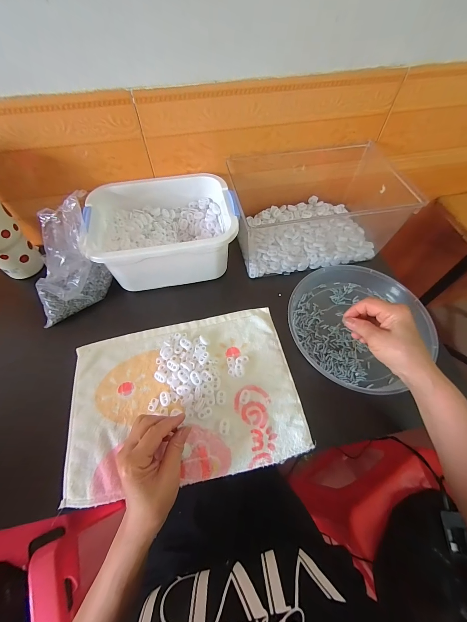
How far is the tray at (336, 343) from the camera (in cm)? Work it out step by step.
Edges: (290, 330), (436, 330)
Actual size ≈ 24.8 cm
Apparent size = 436 - 290 = 146 px
Focal length ≈ 260 px
Depth = focal length · actual size / apparent size = 260 · 24.8 / 146 = 44.2 cm
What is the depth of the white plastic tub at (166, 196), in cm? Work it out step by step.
Edges: (81, 233), (237, 232)
Actual size ≈ 29.2 cm
Apparent size = √((237 - 81)² + (233 - 232)²) = 156 px
Depth = focal length · actual size / apparent size = 260 · 29.2 / 156 = 48.7 cm
